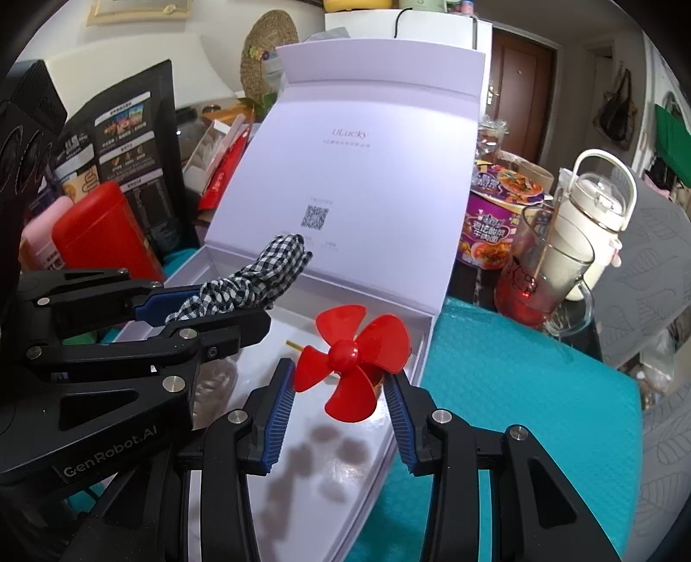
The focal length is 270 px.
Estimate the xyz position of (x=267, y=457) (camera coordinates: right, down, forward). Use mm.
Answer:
(-21, 48, 66)

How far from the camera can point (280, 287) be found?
139 mm

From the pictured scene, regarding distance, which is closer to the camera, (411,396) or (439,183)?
(411,396)

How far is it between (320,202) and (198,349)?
15.6cm

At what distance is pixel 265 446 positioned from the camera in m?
0.068

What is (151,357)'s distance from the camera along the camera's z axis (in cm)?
6.7

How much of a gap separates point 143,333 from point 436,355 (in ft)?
0.844

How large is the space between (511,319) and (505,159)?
55.3cm

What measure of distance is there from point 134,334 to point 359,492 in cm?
21.6

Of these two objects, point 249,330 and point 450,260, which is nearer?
point 249,330

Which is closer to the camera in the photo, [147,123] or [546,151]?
[147,123]

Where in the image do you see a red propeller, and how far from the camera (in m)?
[350,359], 0.102 m

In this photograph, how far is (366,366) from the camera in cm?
10.2

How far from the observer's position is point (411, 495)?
0.139 m

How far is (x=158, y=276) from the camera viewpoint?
0.260 meters

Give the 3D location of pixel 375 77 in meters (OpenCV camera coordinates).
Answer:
(0.038, -0.228, 0.209)

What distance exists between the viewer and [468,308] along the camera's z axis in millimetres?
242

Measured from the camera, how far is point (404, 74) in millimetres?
194
